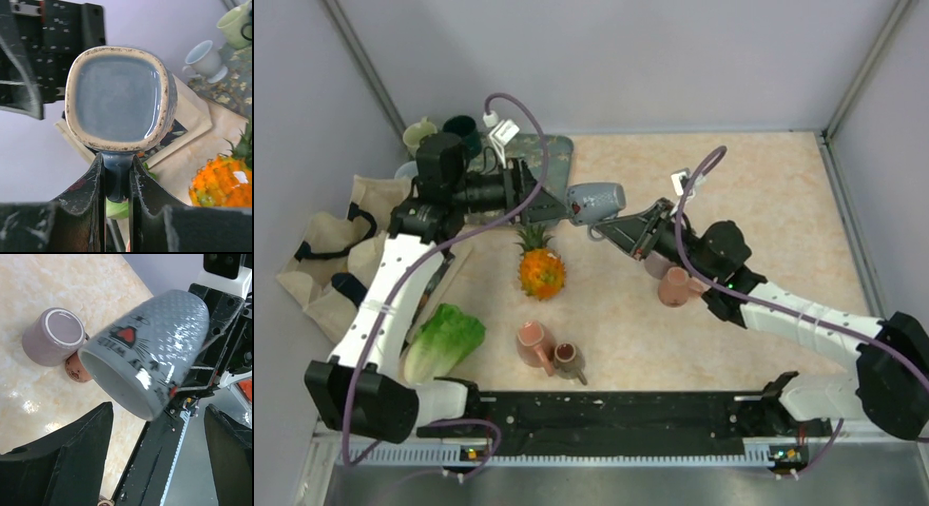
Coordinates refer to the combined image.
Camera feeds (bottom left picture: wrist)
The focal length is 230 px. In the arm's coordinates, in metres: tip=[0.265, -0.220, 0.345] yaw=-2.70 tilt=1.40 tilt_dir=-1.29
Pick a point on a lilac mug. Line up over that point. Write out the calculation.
Lilac mug: pixel (56, 335)
Going straight down, the gripper lands at: (21, 459)
Offset right in the image: about -0.014 m, ignoring height (the point only appears right of the landing spot because of the viewpoint)
Offset up in the image: about 0.192 m
Image right, in the arm's axes = (cos(yaw), sin(yaw)) = (cos(-2.70), sin(-2.70)) = (-0.904, -0.427)
Image up, in the arm's axes = (-sin(yaw), cos(yaw)) = (0.427, -0.904)
Move = offset right * image right + offset up * image up = -0.014 * (-0.904, -0.427) + 0.192 * (0.427, -0.904) = (0.095, -0.168) m
New position = tip + move = (0.265, -0.220) + (0.095, -0.168) = (0.360, -0.388) m
Distance to move = sqrt(0.095^2 + (-0.168)^2) = 0.193 m
Lined up before the move (within 0.02 m)? 0.193 >= 0.02, so no
